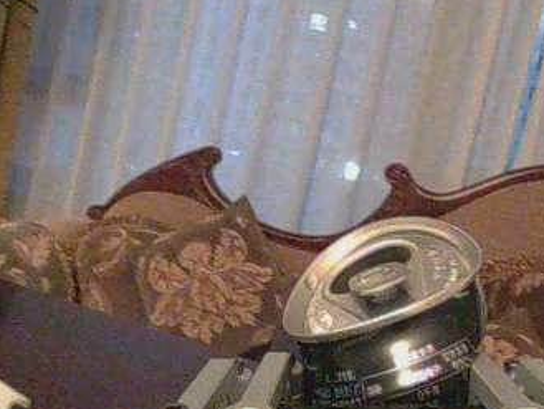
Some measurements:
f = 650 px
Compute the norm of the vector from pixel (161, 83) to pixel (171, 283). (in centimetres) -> Looks like 136 centimeters.
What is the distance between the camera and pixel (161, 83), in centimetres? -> It's roughly 271 centimeters from the lens.
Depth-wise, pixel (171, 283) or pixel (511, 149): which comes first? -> Closer: pixel (171, 283)
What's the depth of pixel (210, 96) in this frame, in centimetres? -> I'd estimate 266 centimeters.
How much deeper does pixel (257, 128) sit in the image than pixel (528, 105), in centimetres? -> It's 36 centimeters deeper.
